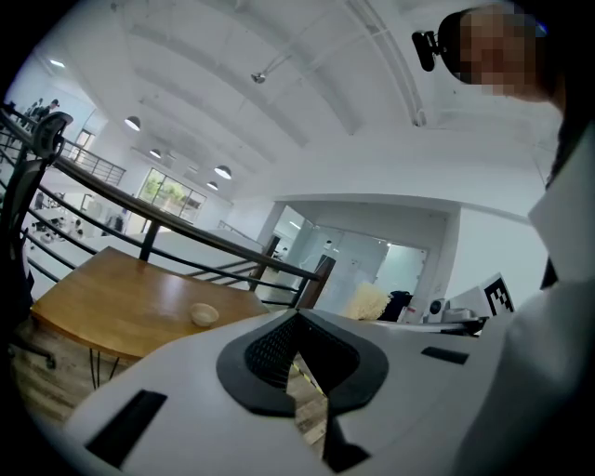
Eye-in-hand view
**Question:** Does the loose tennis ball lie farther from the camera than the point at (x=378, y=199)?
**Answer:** no loose tennis ball in this image

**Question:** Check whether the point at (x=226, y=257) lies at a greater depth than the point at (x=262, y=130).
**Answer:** no

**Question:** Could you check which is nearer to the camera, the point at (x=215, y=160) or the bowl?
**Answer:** the bowl

